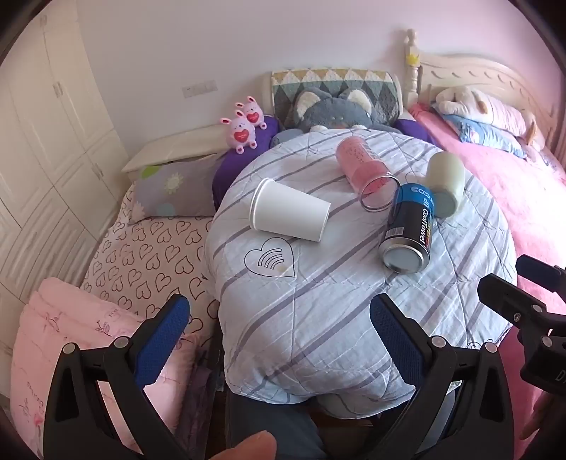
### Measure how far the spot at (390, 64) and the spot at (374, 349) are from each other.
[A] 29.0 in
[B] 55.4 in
B

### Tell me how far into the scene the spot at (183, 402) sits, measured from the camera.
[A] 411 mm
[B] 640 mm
A

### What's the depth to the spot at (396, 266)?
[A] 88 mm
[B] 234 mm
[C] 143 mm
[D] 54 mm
B

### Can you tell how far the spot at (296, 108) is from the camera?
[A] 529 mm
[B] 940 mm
B

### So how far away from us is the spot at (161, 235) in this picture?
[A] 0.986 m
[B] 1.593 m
A

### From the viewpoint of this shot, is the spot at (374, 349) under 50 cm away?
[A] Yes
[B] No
A

